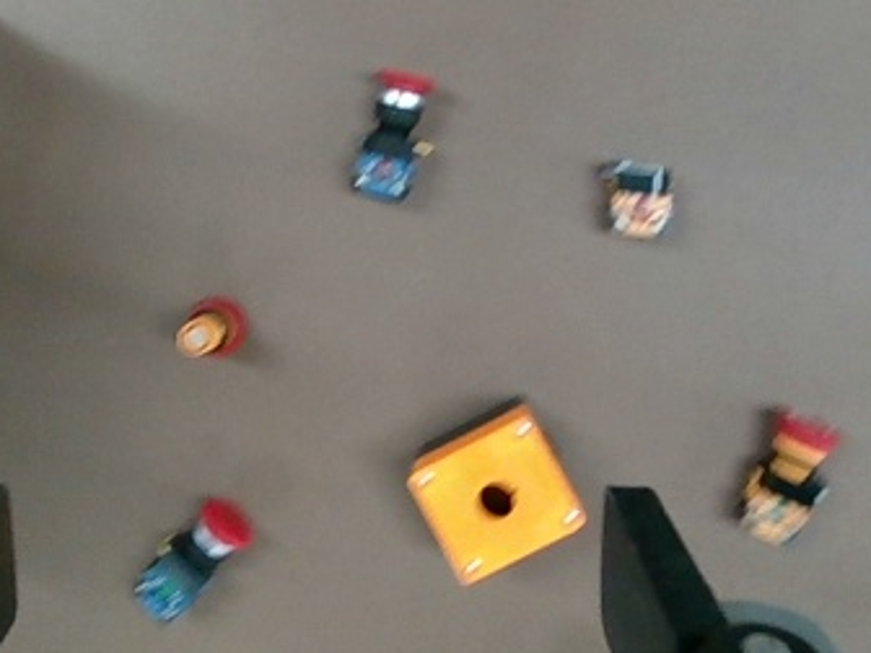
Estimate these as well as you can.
Is the orange box located at 491,488 less than 56 centimetres from the gripper's fingertips? Write 1 for yes and 0 for no.
Answer: 1
